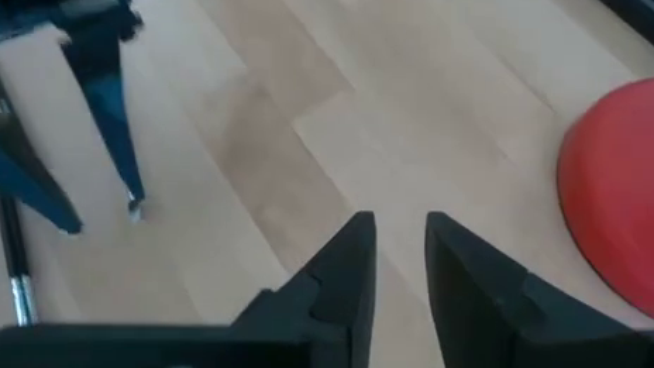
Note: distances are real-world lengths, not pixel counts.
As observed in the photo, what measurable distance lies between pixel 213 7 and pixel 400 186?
180 mm

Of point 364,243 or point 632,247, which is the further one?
point 632,247

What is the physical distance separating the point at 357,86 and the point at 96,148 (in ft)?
0.515

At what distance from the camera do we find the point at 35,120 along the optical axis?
27.8cm

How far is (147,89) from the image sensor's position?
0.286m

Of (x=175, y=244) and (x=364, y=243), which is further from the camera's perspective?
(x=175, y=244)

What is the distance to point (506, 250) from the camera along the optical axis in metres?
0.241

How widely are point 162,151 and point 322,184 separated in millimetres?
94

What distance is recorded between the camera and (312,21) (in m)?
0.308

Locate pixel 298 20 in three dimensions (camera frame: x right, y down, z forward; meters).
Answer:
(-0.019, -0.111, 0.308)

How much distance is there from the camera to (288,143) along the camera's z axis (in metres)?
0.270

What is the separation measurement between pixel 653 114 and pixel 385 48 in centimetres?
16.4

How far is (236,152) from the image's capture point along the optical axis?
268mm

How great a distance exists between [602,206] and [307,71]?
0.187 meters

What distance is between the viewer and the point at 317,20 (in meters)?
0.308

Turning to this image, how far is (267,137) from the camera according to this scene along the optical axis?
10.71 inches

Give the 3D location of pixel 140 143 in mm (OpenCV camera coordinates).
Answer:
(-107, -24, 271)

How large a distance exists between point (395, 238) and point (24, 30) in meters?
0.187

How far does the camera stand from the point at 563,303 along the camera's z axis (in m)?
0.063

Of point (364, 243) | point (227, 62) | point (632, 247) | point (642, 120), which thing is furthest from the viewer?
point (227, 62)

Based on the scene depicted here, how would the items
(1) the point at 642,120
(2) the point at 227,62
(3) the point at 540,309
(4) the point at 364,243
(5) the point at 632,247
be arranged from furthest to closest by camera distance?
(2) the point at 227,62 → (1) the point at 642,120 → (5) the point at 632,247 → (4) the point at 364,243 → (3) the point at 540,309

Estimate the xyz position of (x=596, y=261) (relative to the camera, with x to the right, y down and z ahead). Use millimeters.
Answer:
(141, 41, 230)

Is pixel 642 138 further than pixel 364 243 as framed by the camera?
Yes
